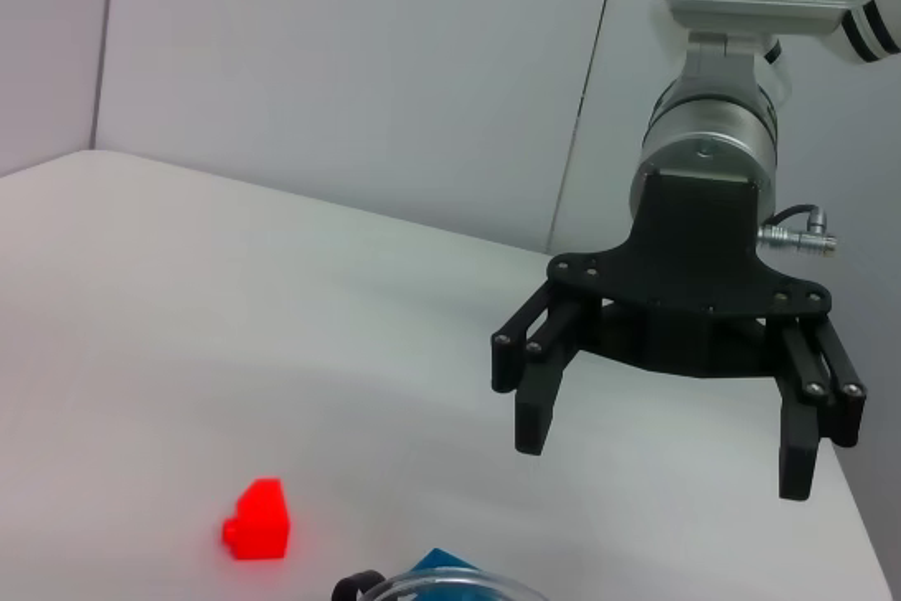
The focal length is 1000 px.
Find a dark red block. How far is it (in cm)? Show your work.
Location: (258, 530)
Opposite edges: (255, 481), (255, 558)
Size in the image = 558 - 481 = 77 px
True size ≈ 3.1 cm
Distance from the camera = focal length · true size / size in the image = 1000 · 3.1 / 77 = 40.3 cm
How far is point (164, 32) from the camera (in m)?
0.82
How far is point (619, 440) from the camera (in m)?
0.54
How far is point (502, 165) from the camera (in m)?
0.84
